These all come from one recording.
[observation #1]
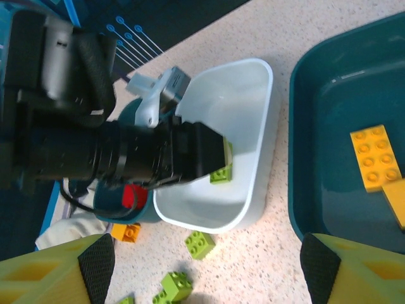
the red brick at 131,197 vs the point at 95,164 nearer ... point at 95,164
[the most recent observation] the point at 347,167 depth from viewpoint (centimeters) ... 28.1
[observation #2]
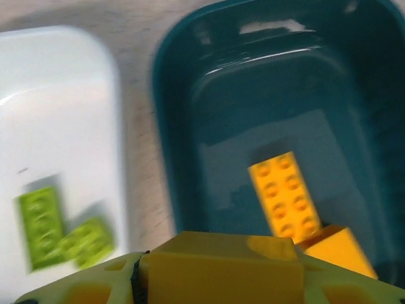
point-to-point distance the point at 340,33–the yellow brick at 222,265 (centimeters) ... 21.9
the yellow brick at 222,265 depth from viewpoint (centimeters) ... 5.7
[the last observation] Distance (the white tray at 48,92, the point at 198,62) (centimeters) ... 14.1
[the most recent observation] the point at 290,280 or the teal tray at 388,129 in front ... point at 290,280
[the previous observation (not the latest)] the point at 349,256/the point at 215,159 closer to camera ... point at 349,256
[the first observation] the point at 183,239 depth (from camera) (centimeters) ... 38.8
